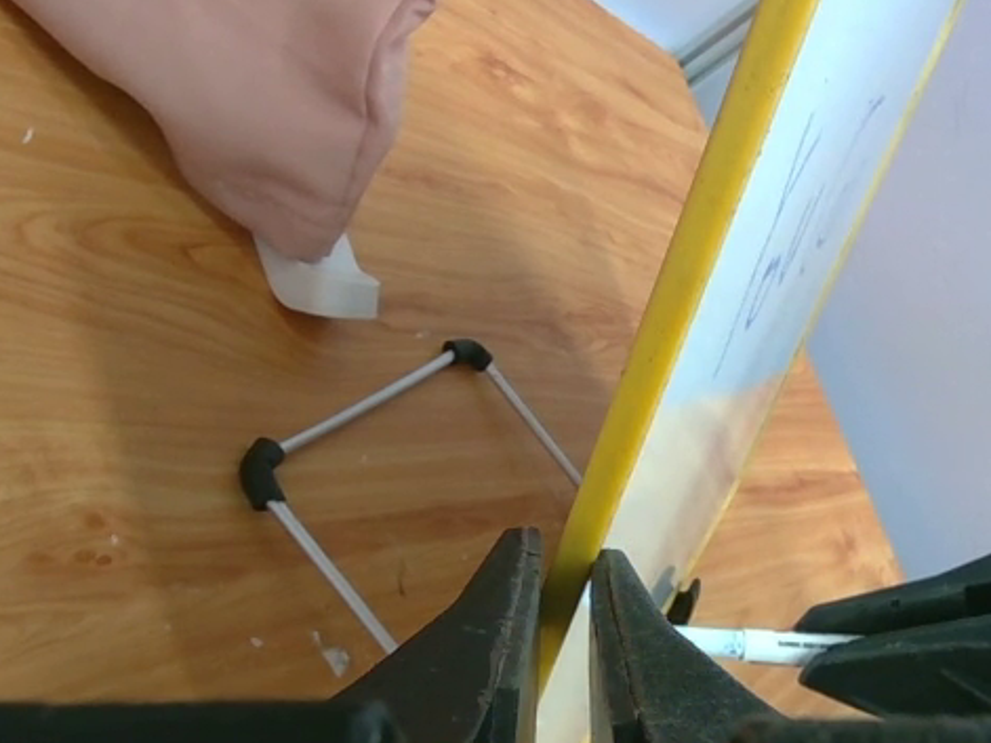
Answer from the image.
Forward distance along the gripper's axis, fingertips to the white marker at column 785, row 653? Roughly is fine. Reply in plain English. -> Depth-wise, along the approach, the white marker at column 785, row 653 lies in front of the fingers by 40 mm.
Does the white marker at column 785, row 653 lie on the left-hand or right-hand side of the gripper? Reply in plain English. -> Measured against the claw, the white marker at column 785, row 653 lies right.
